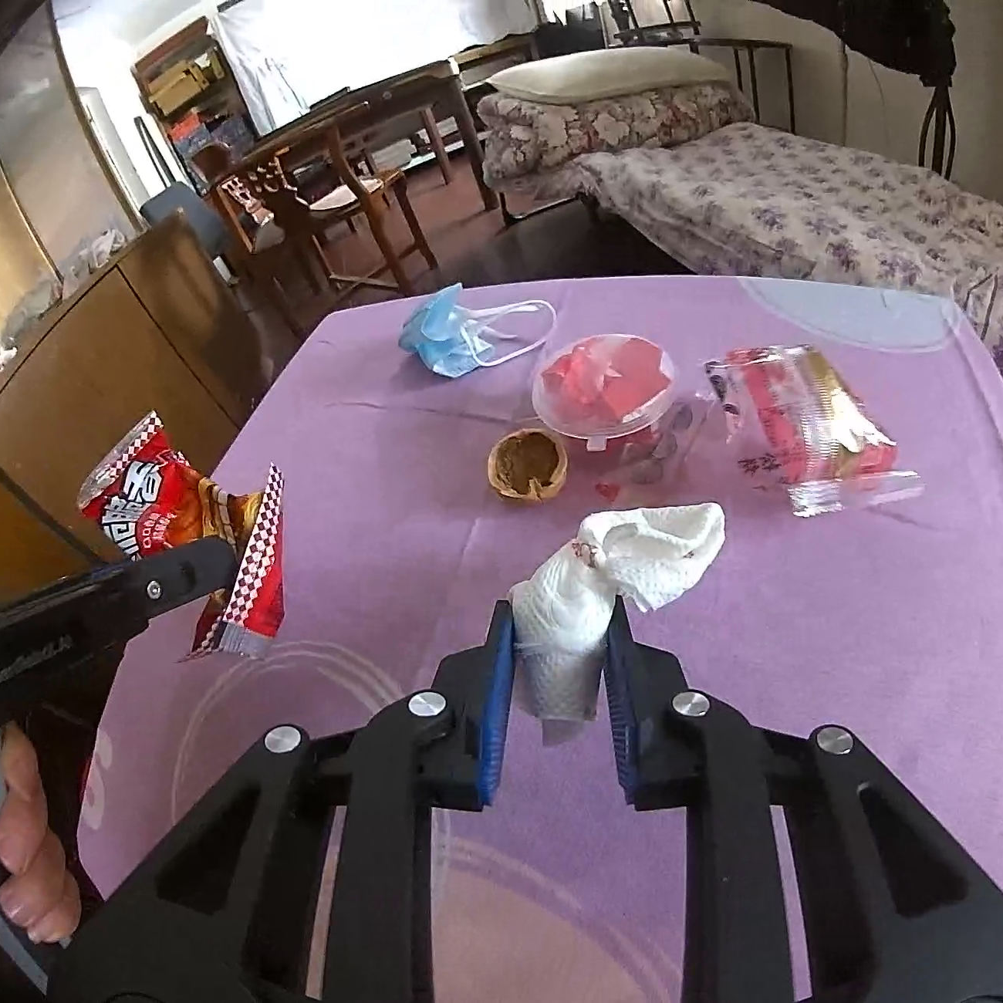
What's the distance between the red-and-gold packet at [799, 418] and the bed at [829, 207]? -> 72.8 cm
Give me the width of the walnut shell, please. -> 3.2 cm
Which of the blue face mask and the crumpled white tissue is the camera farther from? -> the blue face mask
